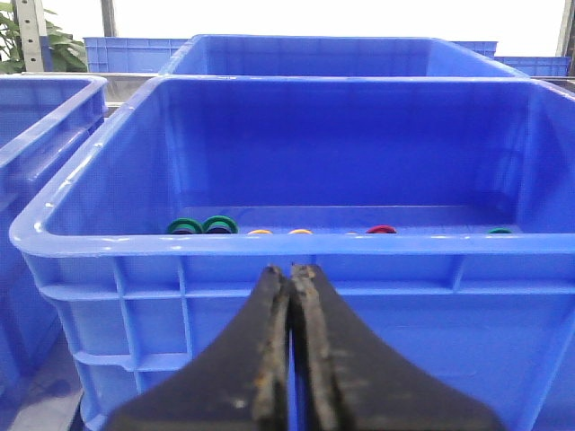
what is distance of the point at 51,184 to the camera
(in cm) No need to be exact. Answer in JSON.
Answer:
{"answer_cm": 24}
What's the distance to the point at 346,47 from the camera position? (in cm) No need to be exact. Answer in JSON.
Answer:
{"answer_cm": 75}
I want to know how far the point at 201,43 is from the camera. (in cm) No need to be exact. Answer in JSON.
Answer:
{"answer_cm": 72}
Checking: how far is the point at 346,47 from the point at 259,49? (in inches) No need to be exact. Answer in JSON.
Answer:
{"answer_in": 6}
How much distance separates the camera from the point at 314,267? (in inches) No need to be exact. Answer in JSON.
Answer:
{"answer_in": 4}
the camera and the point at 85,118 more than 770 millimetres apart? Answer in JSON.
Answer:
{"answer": false}
